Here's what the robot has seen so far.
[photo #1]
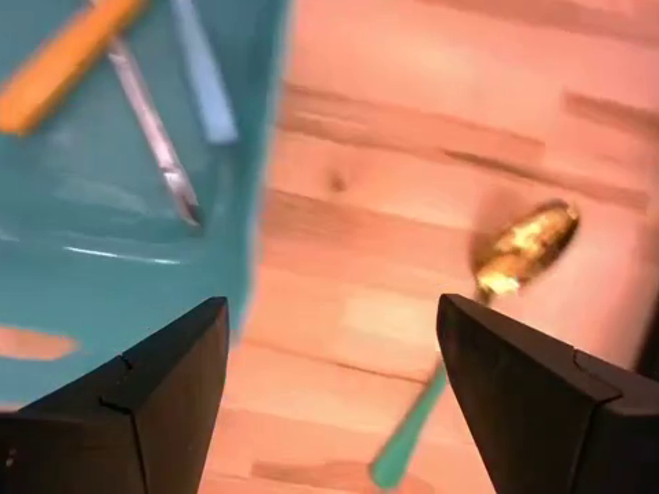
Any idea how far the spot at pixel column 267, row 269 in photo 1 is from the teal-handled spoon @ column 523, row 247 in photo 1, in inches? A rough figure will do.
6
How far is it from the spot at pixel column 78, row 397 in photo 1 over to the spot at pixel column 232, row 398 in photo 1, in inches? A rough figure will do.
9
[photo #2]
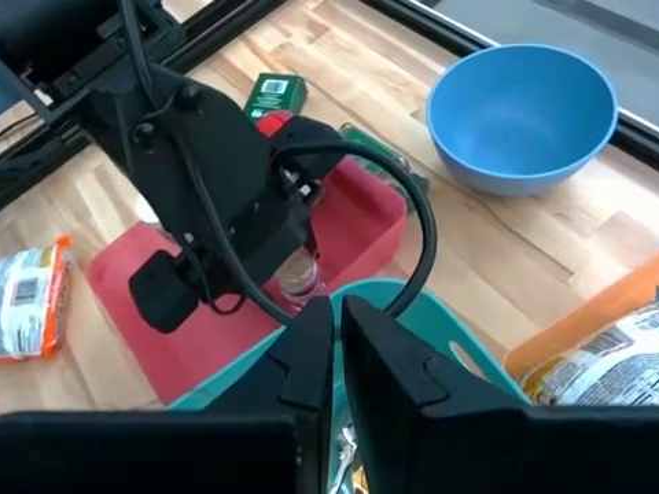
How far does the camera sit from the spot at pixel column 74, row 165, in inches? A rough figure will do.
22
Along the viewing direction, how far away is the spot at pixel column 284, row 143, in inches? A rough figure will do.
13
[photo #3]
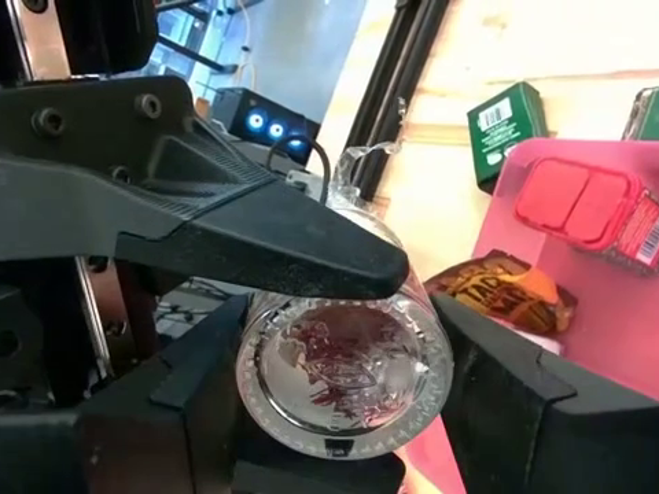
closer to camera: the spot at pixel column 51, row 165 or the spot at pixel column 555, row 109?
spot at pixel column 51, row 165
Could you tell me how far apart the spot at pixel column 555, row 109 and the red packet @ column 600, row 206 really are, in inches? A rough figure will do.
7
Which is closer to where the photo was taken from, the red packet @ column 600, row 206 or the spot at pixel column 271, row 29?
red packet @ column 600, row 206
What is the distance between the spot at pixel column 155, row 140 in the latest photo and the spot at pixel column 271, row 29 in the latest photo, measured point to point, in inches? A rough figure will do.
155
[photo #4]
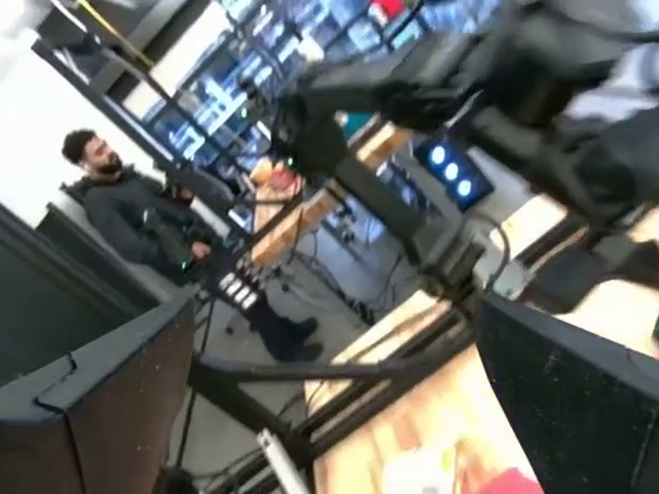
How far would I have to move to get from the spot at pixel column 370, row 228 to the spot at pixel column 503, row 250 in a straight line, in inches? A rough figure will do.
90
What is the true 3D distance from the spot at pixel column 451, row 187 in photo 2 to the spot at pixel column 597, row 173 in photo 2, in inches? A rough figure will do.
5
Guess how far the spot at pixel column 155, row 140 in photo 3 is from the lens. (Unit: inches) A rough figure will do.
4
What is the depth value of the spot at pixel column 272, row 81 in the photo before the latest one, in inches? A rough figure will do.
128
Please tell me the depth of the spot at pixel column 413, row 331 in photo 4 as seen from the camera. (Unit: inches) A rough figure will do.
30
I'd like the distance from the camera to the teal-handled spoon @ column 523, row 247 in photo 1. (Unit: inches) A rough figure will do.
10
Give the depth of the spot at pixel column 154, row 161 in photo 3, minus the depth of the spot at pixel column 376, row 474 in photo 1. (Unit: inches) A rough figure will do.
-7
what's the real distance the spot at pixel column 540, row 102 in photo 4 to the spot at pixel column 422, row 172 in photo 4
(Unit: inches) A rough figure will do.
62
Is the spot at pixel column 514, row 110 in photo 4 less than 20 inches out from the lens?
yep
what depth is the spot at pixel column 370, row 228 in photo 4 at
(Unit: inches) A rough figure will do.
119
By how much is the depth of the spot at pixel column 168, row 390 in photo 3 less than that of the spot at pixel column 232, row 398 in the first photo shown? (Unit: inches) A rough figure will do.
8
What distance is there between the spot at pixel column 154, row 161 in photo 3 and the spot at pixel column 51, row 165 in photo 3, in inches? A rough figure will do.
1
